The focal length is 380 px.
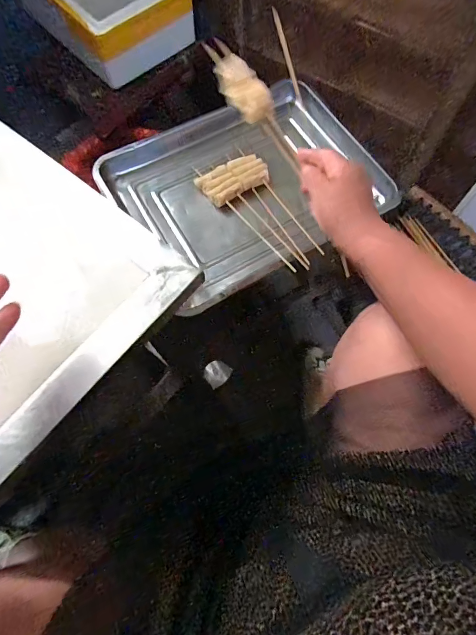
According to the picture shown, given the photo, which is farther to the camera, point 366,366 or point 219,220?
point 219,220

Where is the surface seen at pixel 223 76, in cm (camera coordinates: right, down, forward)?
(-1.7, -29.0, 45.3)

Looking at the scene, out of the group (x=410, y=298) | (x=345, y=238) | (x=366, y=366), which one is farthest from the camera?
(x=366, y=366)

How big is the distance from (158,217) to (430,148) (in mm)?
581

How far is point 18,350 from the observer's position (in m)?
0.446

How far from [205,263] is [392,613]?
0.497m

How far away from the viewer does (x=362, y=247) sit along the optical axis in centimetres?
36.7

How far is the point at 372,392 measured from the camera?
42.8 cm

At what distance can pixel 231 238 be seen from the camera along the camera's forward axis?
0.643 m

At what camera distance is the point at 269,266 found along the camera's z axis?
0.586 meters

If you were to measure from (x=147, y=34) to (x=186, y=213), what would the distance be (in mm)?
423

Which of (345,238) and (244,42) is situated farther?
(244,42)

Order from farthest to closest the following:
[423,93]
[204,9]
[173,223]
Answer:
1. [204,9]
2. [423,93]
3. [173,223]

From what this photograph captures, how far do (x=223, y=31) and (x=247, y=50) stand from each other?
0.065 m

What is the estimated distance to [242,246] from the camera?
63.0 centimetres

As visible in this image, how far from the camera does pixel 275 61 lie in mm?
835

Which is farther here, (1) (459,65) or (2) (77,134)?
(2) (77,134)

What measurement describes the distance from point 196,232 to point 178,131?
19.7 cm

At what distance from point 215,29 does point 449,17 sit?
0.474 metres

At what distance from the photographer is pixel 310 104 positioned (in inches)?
27.11

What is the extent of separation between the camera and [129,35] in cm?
75.6

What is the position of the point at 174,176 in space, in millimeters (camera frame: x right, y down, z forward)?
(-116, -256, 683)

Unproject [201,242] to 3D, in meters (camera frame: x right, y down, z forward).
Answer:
(-0.062, -0.127, 0.638)
